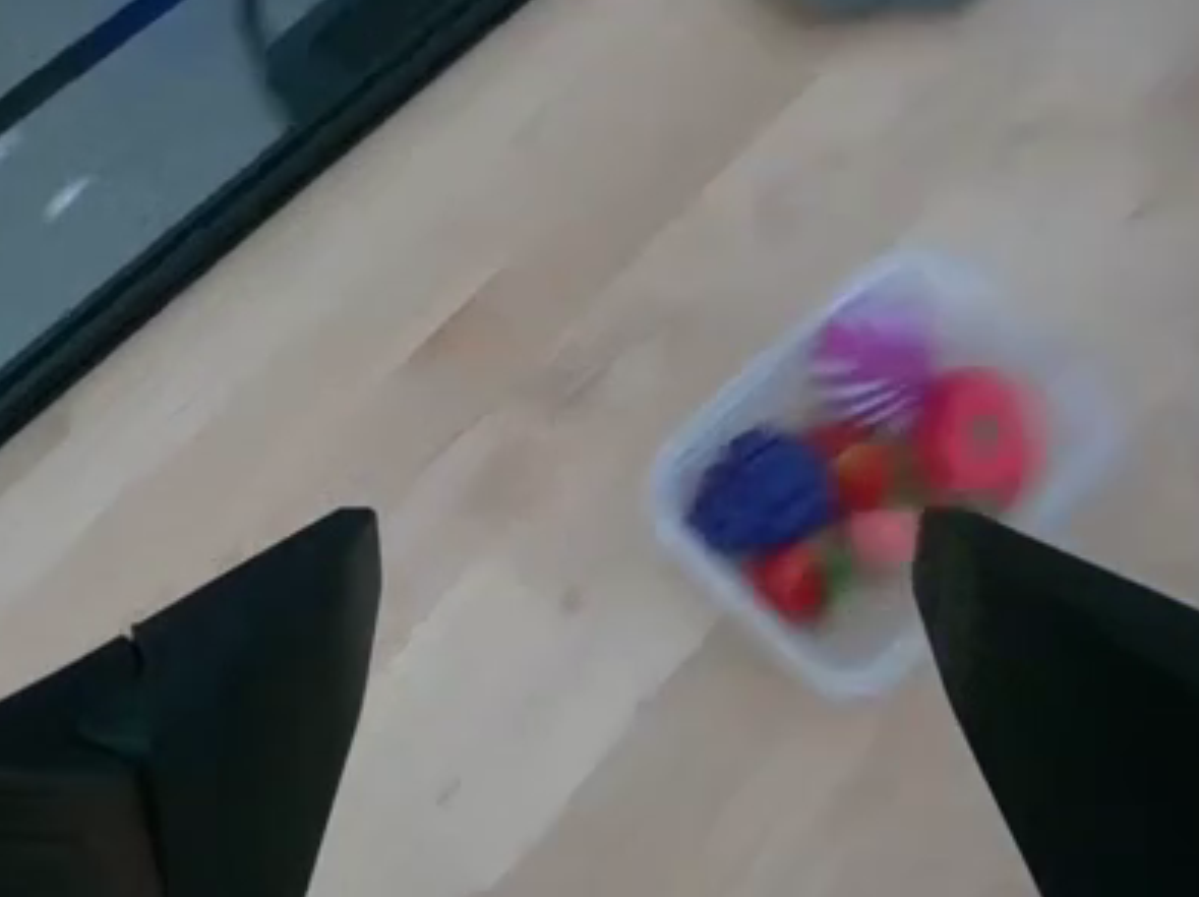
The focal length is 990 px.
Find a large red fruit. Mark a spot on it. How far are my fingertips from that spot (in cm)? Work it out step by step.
Where the fingertips would meet: pixel (657, 560), depth ≈ 11.0 cm
Large red fruit: pixel (974, 428), depth ≈ 39.4 cm
Forward = object depth - fingertip depth = 39.4 - 11.0 = 28.4 cm
Right of the fingertips ≈ 15.3 cm
Down from the fingertips ≈ -0.2 cm
Distance = sqrt(forward^2 + right^2 + down^2) = sqrt(28.4^2 + 15.3^2 + (-0.2)^2) = 32.3 cm
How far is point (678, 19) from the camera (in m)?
0.555
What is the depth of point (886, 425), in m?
0.402
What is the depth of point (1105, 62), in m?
0.533
